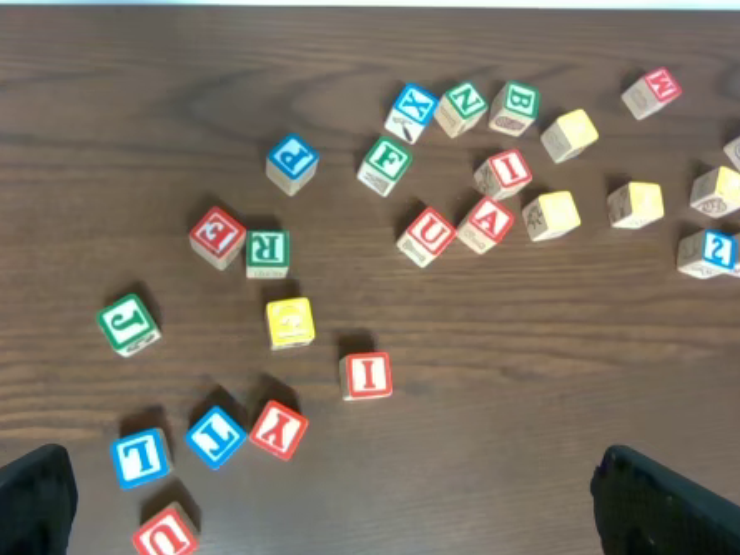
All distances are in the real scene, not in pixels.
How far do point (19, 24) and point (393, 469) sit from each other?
0.463 m

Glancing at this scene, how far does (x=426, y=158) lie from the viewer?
47.1 cm

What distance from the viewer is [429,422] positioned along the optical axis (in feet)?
1.349

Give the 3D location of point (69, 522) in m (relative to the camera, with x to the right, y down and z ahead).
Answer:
(-0.053, 0.043, 0.091)

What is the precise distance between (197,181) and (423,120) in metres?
0.188

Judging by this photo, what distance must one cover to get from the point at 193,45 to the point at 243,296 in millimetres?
223

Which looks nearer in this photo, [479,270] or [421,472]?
[421,472]

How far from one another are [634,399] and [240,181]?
0.367 m

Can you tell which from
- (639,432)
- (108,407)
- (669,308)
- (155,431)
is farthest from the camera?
(669,308)

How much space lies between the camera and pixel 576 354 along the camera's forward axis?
1.491ft

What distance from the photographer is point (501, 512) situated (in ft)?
1.334

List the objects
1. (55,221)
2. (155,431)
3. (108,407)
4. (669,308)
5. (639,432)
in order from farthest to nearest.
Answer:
(669,308), (639,432), (55,221), (108,407), (155,431)

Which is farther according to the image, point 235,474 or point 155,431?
point 235,474

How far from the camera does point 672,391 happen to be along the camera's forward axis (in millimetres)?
466

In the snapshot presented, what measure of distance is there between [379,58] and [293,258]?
0.205 m

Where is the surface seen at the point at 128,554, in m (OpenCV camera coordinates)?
(-0.160, 0.183, 0.341)

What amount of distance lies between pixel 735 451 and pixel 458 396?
0.245 m

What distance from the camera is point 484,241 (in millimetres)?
438

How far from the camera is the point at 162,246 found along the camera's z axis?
0.400m

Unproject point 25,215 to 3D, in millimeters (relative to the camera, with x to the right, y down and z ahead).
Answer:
(-256, -47, 383)

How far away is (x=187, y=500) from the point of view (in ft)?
1.174

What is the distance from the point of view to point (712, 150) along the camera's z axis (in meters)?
0.546
